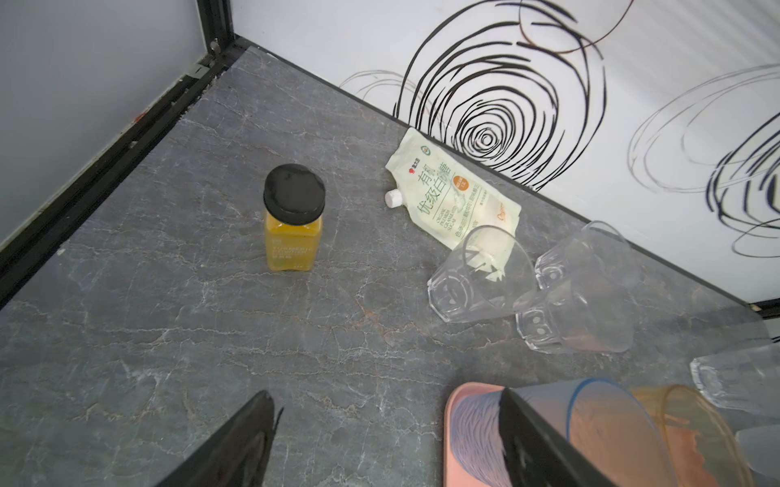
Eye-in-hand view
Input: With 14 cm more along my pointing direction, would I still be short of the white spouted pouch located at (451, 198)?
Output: Yes
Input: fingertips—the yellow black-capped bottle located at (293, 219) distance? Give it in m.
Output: Roughly 0.138 m
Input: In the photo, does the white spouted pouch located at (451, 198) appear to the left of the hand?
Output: No
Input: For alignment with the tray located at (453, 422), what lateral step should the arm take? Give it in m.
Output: Right by 0.064 m
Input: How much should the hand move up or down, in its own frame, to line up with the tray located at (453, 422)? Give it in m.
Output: Down by 0.169 m
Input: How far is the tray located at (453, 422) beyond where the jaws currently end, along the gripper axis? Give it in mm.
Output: Roughly 101 mm
